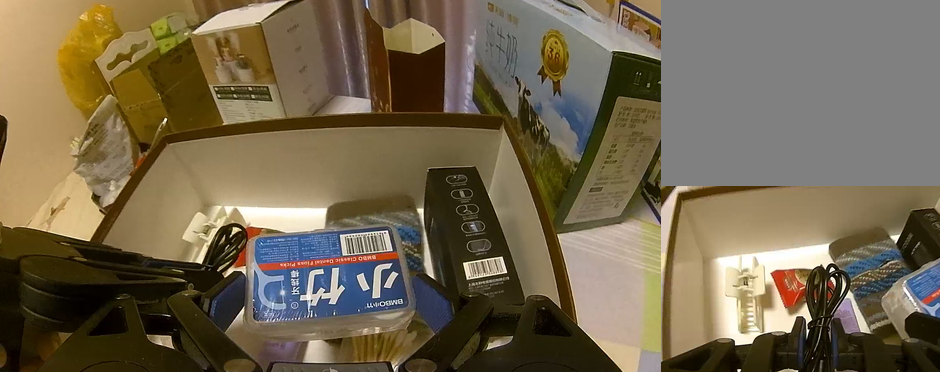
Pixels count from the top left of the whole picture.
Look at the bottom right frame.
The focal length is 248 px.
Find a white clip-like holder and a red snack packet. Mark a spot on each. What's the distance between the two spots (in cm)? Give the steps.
White clip-like holder: at (746, 284), depth ≈ 24.0 cm
Red snack packet: at (793, 286), depth ≈ 26.3 cm
Gap in the image plane ≈ 4.5 cm
Depth gap = 26.3 - 24.0 = 2.3 cm
Straight-line distance = √(gap in the image plane² + depth gap²) = √(4.5² + 2.3²) = 5.1 cm
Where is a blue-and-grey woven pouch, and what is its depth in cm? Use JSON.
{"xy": [871, 264], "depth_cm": 29.7}
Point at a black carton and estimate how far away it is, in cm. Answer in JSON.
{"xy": [932, 241], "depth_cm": 27.0}
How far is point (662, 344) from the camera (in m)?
0.127
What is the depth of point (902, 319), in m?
0.161
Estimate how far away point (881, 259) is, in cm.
30.4
